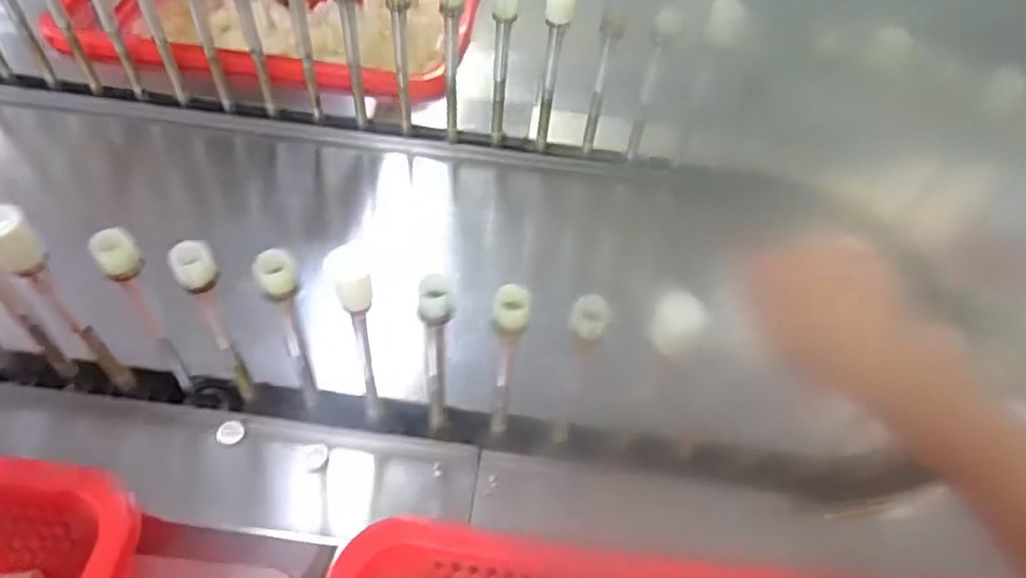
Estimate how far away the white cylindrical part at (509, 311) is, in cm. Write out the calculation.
Edges: (511, 283), (511, 332)
Physical size ~ 3.1 cm
Size in the image = 332 - 283 = 49 px
Focal length ~ 690 px
Distance from the camera = focal length * physical size / size in the image = 690 * 3.1 / 49 = 43.7 cm
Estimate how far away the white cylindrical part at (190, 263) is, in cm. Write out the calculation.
Edges: (193, 239), (193, 293)
Physical size ~ 3.4 cm
Size in the image = 293 - 239 = 54 px
Distance from the camera = focal length * physical size / size in the image = 690 * 3.4 / 54 = 43.4 cm
